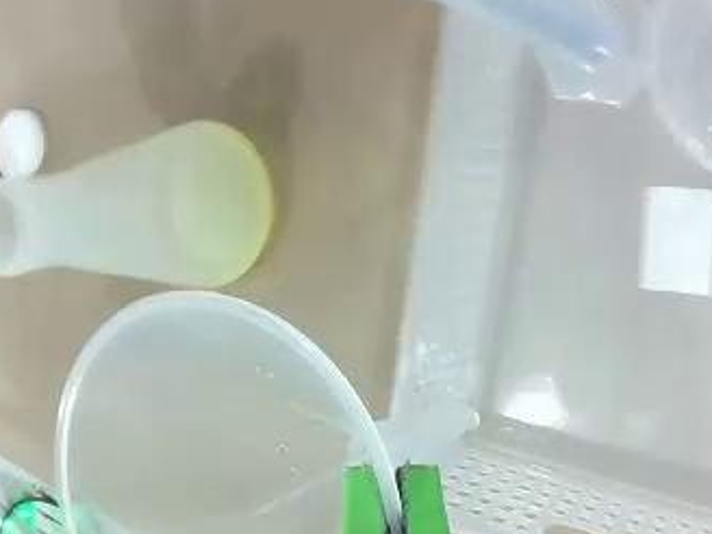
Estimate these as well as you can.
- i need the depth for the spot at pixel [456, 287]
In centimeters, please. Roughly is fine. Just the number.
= 38
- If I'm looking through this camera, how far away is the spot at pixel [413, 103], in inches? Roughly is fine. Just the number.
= 17
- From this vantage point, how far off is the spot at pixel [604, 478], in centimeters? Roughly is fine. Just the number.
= 39
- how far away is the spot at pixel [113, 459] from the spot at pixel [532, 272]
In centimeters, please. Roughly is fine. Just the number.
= 27
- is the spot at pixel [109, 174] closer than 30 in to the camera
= Yes.
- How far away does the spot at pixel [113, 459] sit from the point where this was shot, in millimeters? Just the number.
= 183
